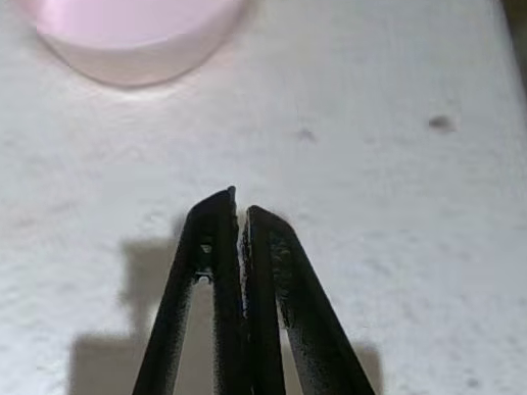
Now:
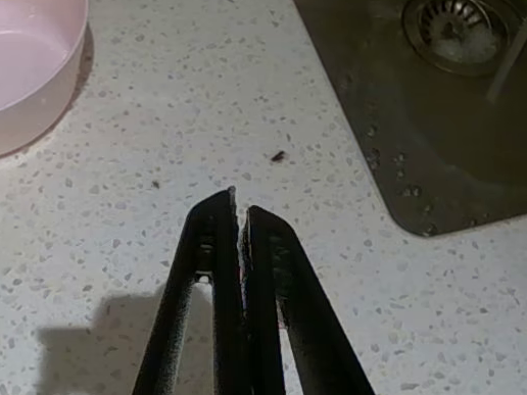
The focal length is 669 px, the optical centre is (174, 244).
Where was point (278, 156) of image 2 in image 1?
[438, 121]
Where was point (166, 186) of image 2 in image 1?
[317, 138]
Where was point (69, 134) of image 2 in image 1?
[226, 70]
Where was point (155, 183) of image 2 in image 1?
[307, 133]
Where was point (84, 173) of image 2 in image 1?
[235, 112]
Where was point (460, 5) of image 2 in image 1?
out of view
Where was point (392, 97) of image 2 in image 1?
out of view
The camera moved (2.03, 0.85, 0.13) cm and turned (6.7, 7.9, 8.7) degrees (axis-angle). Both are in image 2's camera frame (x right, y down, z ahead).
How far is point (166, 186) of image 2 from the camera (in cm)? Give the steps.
Same point in image 1: (317, 138)
Lens distortion: small
Corrected for the turn = (317, 138) rotated by (-6.7, -7.9, -8.7) degrees = (211, 205)
Disparity in x = 211 − 166 = 45 px
Pixels from centre = 211 − 174 = 37 px
Depth = (focal length × move right − pixels from centre × move ahead) / disparity = (669 × 2.03 − 37 × 0.13) / 45 = (1358.07 − 4.81) / 45 = 1353.26 / 45 = 30.1 cm
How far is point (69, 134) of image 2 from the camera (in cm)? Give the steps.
Same point in image 1: (226, 70)
Lens distortion: small
Corrected for the turn = (226, 70) rotated by (-6.7, -7.9, -8.7) degrees = (113, 152)
Disparity in x = 113 − 69 = 44 px
Pixels from centre = 113 − 174 = -61 px
Depth = (focal length × move right − pixels from centre × move ahead) / disparity = (669 × 2.03 − (-61) × 0.13) / 44 = (1358.07 − (-7.93)) / 44 = 1366 / 44 = 31.0 cm
